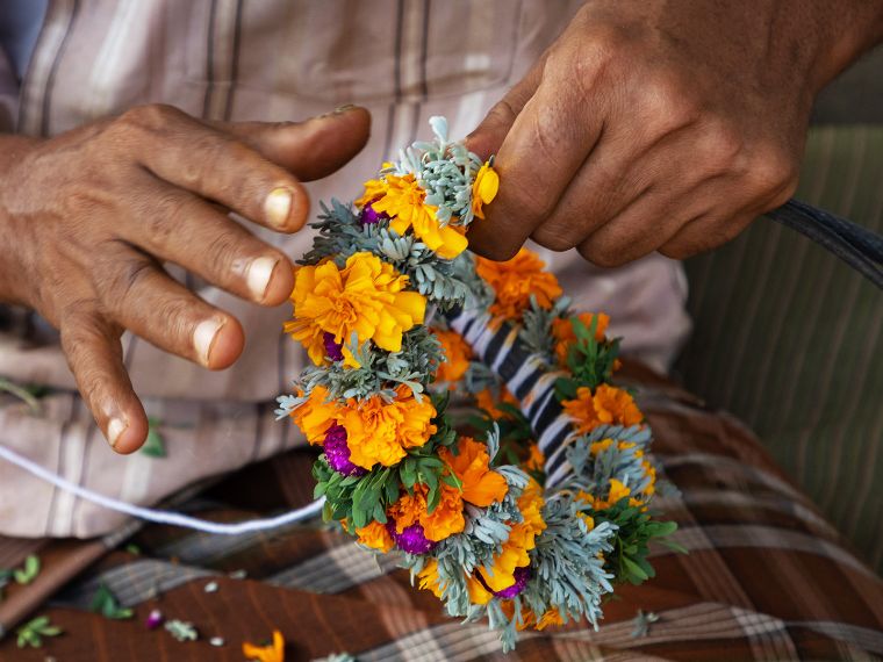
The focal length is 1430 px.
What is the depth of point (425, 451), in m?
0.536
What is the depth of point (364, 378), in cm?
53.0
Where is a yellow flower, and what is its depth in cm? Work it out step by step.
Location: (352, 306)
Opposite edges: (294, 310), (425, 300)
Size in the image = sqrt((425 - 294)**2 + (310 - 300)**2) = 131 px
True size ~ 4.8 cm
Depth = focal length * true size / size in the image = 1430 * 4.8 / 131 = 52.4 cm
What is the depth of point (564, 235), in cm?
60.0
